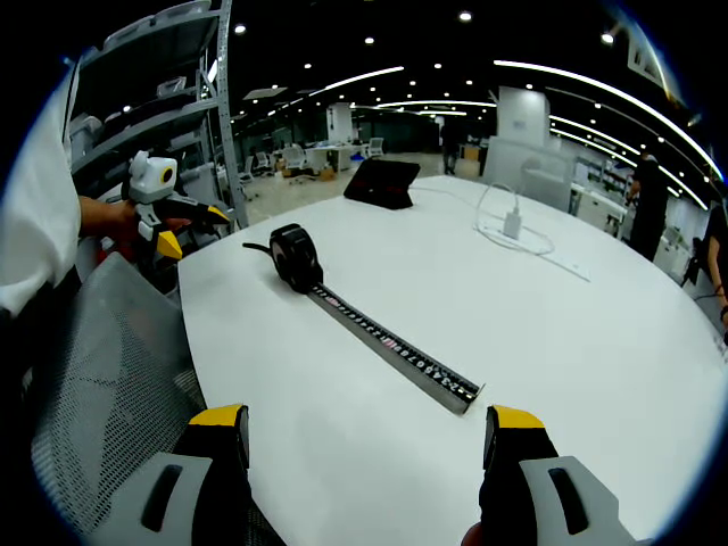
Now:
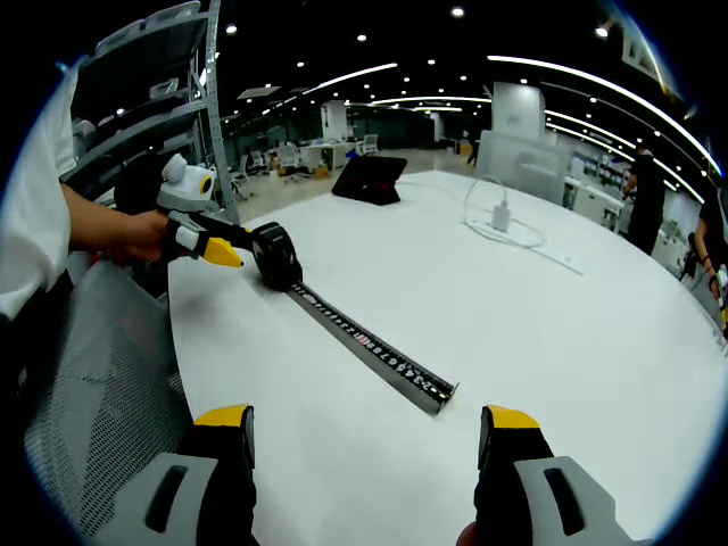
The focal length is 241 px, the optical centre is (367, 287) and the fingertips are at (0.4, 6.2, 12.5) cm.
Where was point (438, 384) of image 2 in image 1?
[465, 385]
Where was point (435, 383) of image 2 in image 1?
[461, 385]
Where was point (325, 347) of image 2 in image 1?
[347, 349]
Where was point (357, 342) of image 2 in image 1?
[384, 346]
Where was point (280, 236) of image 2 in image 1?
[302, 237]
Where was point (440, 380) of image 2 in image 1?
[466, 381]
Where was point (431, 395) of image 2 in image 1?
[459, 395]
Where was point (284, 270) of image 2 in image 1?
[306, 272]
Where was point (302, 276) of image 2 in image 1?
[322, 279]
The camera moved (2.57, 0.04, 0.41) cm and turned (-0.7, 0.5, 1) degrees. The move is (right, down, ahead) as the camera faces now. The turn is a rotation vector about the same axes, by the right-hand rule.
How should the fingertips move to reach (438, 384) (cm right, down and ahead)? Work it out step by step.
Match in image 1: (465, 385)
Lens distortion: too large to triangulate
Depth by eye: about 18.7 cm
Right of the camera: about 6.1 cm
Down from the camera: about 8.3 cm
From the fingertips = (right, down, depth) - fingertips = (6.1, 8.3, 18.7) - (0.4, 6.2, 12.5) = (5.7, 2.1, 6.2) cm
Would closing now pinch that exact spot? no
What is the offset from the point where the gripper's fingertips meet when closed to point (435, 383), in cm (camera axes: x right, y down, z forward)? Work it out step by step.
Match in image 1: (461, 385)
Lens distortion: too large to triangulate
Depth by eye: about 18.8 cm
Right of the camera: about 5.8 cm
Down from the camera: about 8.2 cm
From the fingertips = (right, down, depth) - fingertips = (5.8, 8.2, 18.8) - (0.4, 6.2, 12.5) = (5.4, 2.0, 6.3) cm
Would closing now pinch that exact spot? no
